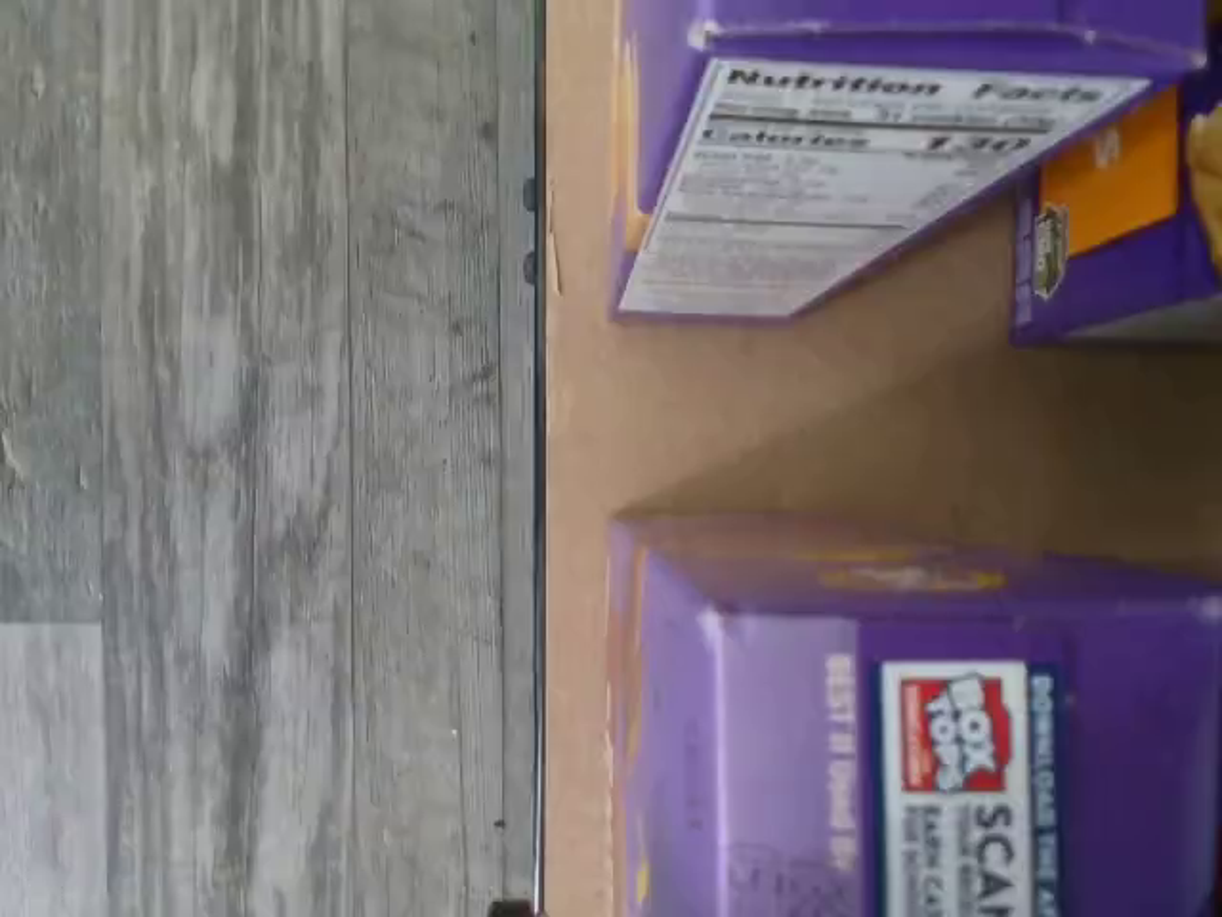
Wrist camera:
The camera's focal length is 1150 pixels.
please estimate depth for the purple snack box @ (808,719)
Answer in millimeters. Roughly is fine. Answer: 100 mm
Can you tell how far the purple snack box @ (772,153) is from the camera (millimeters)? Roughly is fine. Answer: 134 mm
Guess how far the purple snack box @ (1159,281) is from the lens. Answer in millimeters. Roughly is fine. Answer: 229 mm
